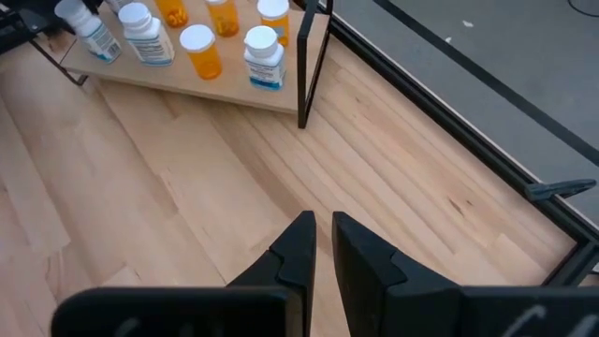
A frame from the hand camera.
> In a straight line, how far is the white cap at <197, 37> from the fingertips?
It's 385 mm.
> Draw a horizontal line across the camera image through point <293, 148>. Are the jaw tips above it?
No.
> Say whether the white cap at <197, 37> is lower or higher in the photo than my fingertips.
The white cap at <197, 37> is higher in the photo.
